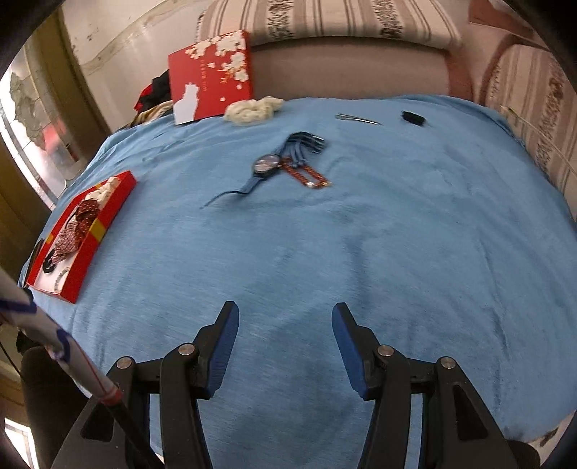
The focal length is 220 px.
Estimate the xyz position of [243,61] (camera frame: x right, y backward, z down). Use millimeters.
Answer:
(-97, -377, -441)

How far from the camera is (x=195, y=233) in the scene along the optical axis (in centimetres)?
23.1

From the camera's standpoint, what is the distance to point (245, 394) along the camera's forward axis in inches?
5.03

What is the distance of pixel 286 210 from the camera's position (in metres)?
0.228

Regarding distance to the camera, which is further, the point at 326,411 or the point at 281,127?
the point at 281,127

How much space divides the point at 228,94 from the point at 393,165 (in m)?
0.431

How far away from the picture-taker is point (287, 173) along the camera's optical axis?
0.879 ft

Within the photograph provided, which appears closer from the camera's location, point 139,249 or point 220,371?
point 220,371

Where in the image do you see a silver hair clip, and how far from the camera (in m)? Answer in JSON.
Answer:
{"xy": [357, 119], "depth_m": 0.330}

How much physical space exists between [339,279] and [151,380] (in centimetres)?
14.4

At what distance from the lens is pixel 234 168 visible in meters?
0.296

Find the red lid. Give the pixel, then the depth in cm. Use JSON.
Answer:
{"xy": [213, 76], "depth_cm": 40.4}

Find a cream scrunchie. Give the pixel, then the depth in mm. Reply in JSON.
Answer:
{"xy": [252, 108], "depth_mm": 385}

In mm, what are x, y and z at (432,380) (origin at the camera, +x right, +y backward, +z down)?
(55, -59, 49)

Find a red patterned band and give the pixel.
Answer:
[307, 177]

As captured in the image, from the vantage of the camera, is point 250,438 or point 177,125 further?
point 177,125

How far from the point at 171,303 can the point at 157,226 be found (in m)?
0.122

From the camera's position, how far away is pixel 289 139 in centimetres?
27.8

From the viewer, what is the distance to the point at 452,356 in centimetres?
11.0

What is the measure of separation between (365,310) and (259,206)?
15.6 cm

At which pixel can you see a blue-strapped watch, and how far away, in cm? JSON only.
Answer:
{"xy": [267, 168], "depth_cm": 26.9}

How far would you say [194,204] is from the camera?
26.5cm
